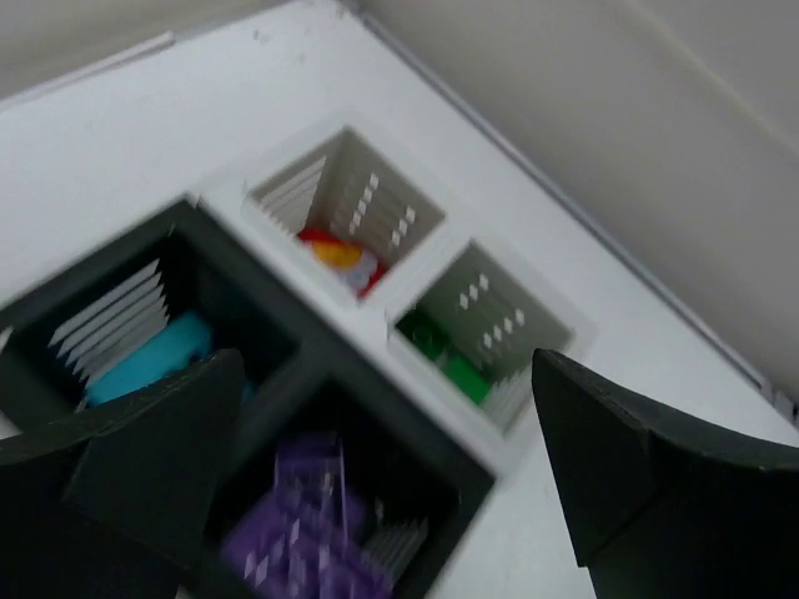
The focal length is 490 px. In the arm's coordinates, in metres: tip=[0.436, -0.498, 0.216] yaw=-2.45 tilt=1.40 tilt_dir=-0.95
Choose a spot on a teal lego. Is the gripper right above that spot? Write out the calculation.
Teal lego: pixel (151, 362)
Spot straight below the gripper: (320, 437)
Error right in the image ~ -0.086 m
Error up in the image ~ 0.037 m
Image right, in the arm's axes = (cos(yaw), sin(yaw)) = (cos(-2.45), sin(-2.45)) = (-0.770, -0.638)
Image up, in the arm's axes = (-sin(yaw), cos(yaw)) = (0.638, -0.770)
Move = error right * image right + error up * image up = -0.086 * (-0.770, -0.638) + 0.037 * (0.638, -0.770) = (0.090, 0.026) m
New position = tip + move = (0.436, -0.498) + (0.090, 0.026) = (0.526, -0.472) m
Distance to move = sqrt(0.090**2 + 0.026**2) = 0.094 m
Lined up (within 0.02 m)? 0.094 >= 0.02, so no
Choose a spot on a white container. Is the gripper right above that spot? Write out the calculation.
White container: pixel (412, 293)
Spot straight below the gripper: (320, 437)
Error right in the image ~ 0.031 m
Error up in the image ~ 0.060 m
Image right, in the arm's axes = (cos(yaw), sin(yaw)) = (cos(-2.45), sin(-2.45)) = (-0.770, -0.638)
Image up, in the arm's axes = (-sin(yaw), cos(yaw)) = (0.638, -0.770)
Move = error right * image right + error up * image up = 0.031 * (-0.770, -0.638) + 0.060 * (0.638, -0.770) = (0.014, -0.066) m
New position = tip + move = (0.436, -0.498) + (0.014, -0.066) = (0.450, -0.564) m
Distance to move = sqrt(0.014**2 + (-0.066)**2) = 0.067 m
Lined up (within 0.02 m)? 0.067 >= 0.02, so no
